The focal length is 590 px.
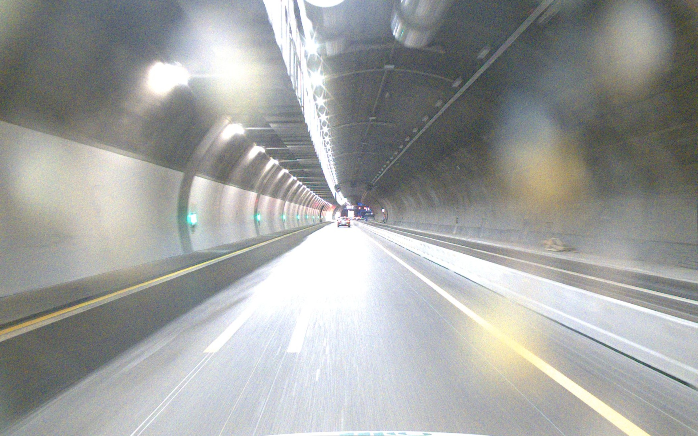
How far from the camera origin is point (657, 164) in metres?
19.3

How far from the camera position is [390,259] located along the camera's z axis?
20.6 m

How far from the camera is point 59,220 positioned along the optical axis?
504 inches

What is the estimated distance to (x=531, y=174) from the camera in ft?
103

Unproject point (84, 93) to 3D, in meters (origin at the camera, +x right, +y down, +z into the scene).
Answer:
(-5.74, -2.44, 12.47)

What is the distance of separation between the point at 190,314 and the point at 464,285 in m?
6.58

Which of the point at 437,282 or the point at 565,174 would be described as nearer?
the point at 437,282

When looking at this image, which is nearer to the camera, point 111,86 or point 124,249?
point 111,86

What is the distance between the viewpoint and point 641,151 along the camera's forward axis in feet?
65.7

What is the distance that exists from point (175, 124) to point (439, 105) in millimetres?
18081

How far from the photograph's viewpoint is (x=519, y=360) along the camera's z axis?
636cm

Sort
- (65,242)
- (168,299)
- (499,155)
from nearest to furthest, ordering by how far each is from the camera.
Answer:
1. (168,299)
2. (65,242)
3. (499,155)

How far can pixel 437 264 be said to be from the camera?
62.0 ft

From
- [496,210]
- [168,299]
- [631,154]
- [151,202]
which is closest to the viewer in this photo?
[168,299]

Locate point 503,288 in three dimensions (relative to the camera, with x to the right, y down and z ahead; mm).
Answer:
(2954, 1405, 11653)

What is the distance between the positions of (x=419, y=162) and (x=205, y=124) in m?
37.5

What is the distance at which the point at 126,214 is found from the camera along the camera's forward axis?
16.8m

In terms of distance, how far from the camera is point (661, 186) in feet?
63.8

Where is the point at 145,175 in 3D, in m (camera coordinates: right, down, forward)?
(-6.45, -1.14, 18.14)

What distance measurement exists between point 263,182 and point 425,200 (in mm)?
34594

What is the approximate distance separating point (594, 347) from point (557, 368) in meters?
1.25

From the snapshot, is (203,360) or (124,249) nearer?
(203,360)

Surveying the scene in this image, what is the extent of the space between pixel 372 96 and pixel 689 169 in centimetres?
1926
